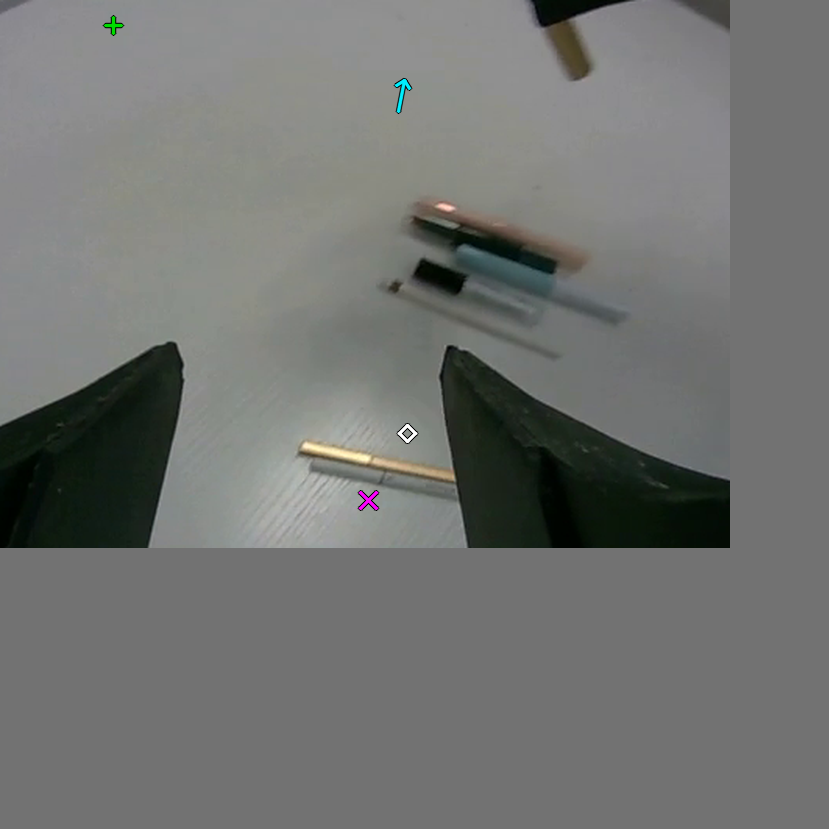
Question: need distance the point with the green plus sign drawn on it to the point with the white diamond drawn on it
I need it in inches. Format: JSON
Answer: {"estimate_in": 15.8}

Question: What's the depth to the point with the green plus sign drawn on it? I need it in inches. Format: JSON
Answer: {"estimate_in": 19.5}

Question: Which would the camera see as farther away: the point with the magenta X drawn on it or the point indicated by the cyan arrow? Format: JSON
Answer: {"estimate": "point indicated by the cyan arrow"}

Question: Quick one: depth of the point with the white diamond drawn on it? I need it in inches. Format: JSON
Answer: {"estimate_in": 14.1}

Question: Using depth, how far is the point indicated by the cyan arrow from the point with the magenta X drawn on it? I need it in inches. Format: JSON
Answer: {"estimate_in": 13.6}

